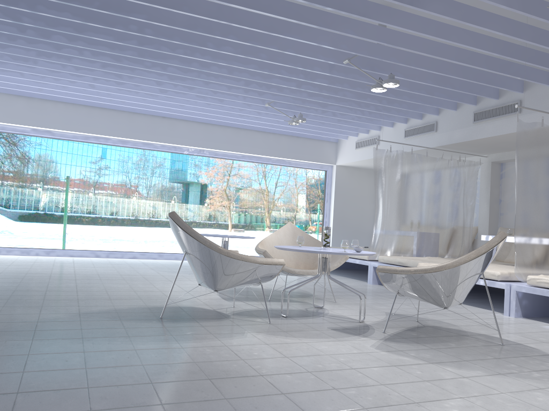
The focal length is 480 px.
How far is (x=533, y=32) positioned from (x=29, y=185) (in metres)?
8.39

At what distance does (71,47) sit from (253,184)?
5.83m

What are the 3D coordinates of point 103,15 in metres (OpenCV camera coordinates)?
(-1.59, -1.77, 4.42)

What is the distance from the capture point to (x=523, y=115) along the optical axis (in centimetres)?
559

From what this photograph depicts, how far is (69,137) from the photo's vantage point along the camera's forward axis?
7670 millimetres

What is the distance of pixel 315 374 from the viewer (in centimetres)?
227

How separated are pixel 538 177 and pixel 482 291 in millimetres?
2267

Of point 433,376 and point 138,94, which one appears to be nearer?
point 433,376

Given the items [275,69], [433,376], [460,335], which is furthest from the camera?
[275,69]

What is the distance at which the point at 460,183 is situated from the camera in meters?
7.04

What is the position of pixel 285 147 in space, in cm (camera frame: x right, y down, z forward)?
(21, -111, 904)

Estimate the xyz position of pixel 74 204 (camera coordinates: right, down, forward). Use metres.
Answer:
(-3.87, -0.02, 9.19)

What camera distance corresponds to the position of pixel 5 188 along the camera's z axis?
873 cm

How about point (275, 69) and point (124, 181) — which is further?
point (124, 181)

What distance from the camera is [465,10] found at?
3878mm

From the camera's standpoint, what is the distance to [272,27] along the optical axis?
4338mm

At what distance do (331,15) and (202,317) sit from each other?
278cm

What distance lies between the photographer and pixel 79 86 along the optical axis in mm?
6602

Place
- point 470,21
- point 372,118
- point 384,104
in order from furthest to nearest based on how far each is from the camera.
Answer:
1. point 372,118
2. point 384,104
3. point 470,21

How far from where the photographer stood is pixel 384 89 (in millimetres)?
5162

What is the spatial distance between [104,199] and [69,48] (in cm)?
458

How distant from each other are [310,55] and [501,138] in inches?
114
